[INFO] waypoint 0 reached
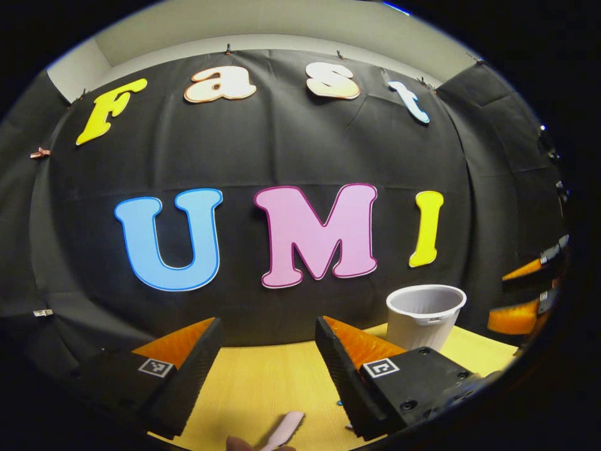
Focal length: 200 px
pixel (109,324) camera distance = 369 millimeters
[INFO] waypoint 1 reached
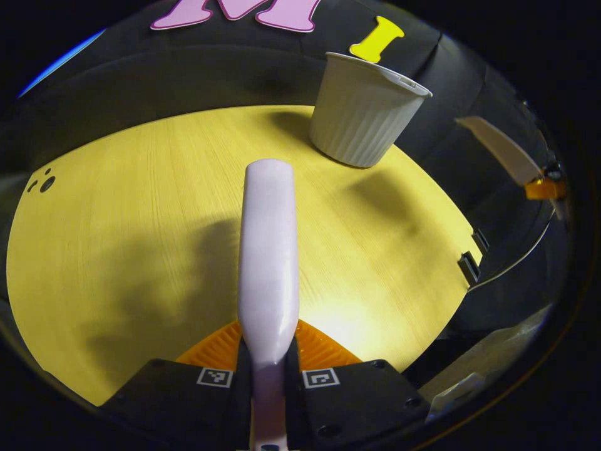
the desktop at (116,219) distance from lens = 190 millimeters
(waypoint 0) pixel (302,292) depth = 542 millimeters
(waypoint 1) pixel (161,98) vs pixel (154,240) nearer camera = pixel (154,240)
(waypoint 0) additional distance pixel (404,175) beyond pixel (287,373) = 170 millimeters
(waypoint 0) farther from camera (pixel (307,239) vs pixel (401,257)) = pixel (401,257)
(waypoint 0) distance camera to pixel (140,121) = 395 millimeters
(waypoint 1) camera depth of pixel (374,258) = 291 millimeters
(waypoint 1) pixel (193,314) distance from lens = 175 millimeters
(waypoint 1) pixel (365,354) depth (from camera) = 205 millimeters
